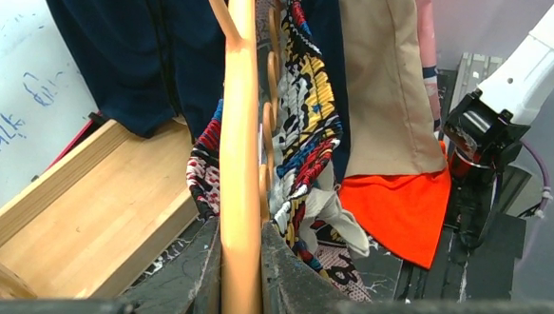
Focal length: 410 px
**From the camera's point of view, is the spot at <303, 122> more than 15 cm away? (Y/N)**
Y.

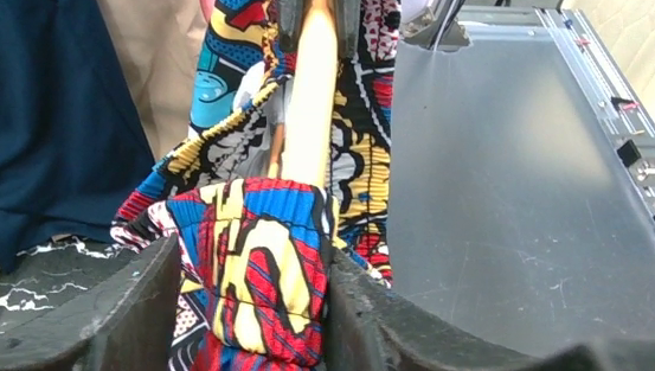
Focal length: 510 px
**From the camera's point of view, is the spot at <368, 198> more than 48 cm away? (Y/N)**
N.

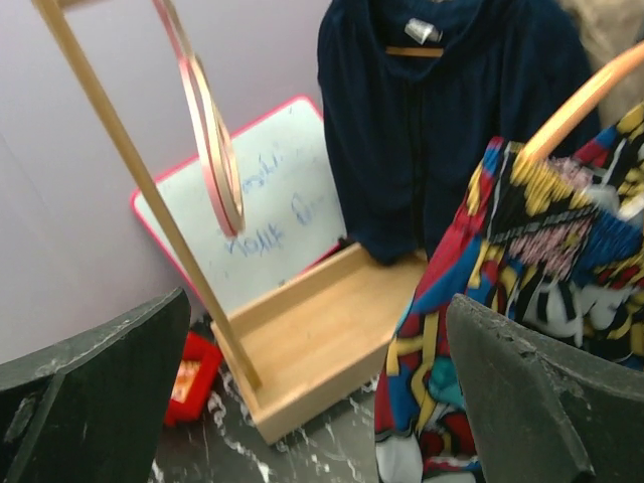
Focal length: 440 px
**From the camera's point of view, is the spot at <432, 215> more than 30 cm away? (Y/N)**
Y.

